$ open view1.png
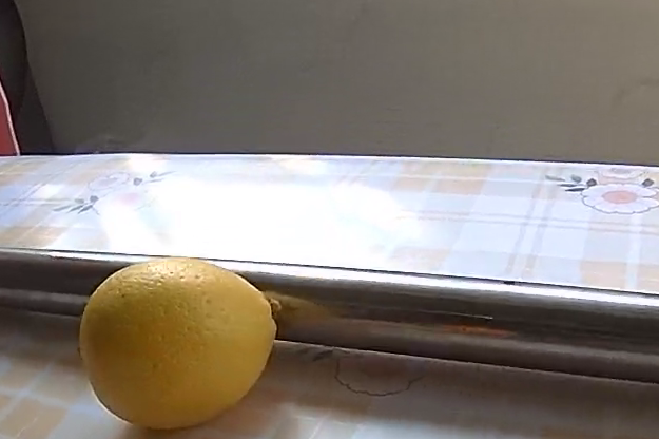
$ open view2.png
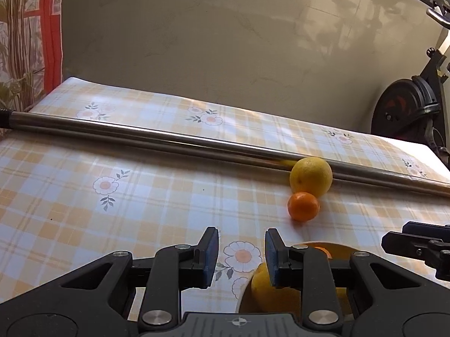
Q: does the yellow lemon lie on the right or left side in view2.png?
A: right
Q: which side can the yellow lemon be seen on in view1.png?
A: left
